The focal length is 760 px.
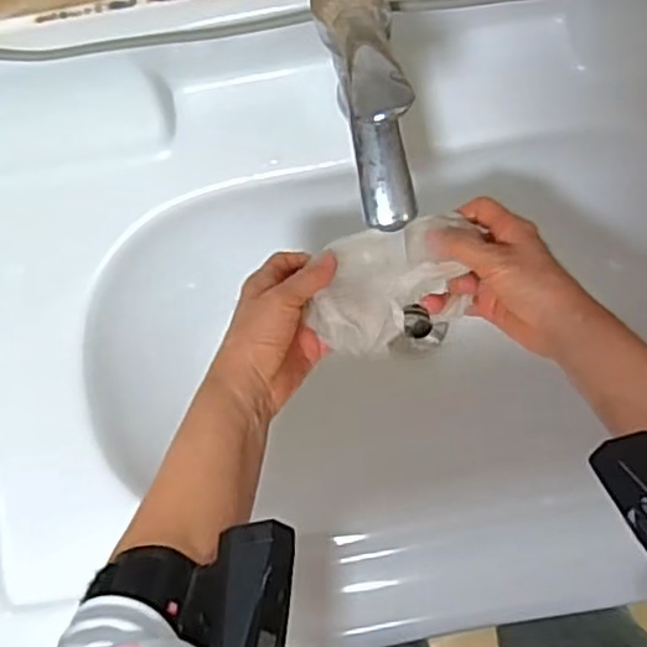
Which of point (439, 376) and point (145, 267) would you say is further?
point (439, 376)

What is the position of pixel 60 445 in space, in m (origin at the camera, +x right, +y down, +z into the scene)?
(-0.209, 0.096, 0.643)

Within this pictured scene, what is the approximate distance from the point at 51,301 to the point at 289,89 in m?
0.26

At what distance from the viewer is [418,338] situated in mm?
715

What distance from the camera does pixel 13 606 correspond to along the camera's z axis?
0.61 metres

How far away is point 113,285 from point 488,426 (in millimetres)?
364

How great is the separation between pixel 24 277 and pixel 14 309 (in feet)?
0.09

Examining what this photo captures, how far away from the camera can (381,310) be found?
0.52 m

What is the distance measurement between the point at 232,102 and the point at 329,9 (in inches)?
8.21

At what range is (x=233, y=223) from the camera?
0.64 meters

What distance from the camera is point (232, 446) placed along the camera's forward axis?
17.43 inches

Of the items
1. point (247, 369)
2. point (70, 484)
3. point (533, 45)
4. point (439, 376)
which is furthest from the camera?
point (439, 376)

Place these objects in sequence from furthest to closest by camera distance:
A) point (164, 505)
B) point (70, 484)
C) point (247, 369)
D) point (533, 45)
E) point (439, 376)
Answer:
point (439, 376)
point (70, 484)
point (533, 45)
point (247, 369)
point (164, 505)

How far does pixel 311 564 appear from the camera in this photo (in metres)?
0.58

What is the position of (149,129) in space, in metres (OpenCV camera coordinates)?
(-0.147, -0.165, 0.645)

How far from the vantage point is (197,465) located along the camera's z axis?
42.4 cm

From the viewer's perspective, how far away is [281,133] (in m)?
0.61

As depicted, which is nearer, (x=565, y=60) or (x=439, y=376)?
(x=565, y=60)

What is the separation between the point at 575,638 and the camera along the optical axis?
691 mm

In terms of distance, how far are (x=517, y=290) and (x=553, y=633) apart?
15.51 inches

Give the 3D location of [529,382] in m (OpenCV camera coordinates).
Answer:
(0.194, 0.055, 0.704)

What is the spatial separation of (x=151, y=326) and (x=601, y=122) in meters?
0.41

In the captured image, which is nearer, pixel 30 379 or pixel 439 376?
pixel 30 379
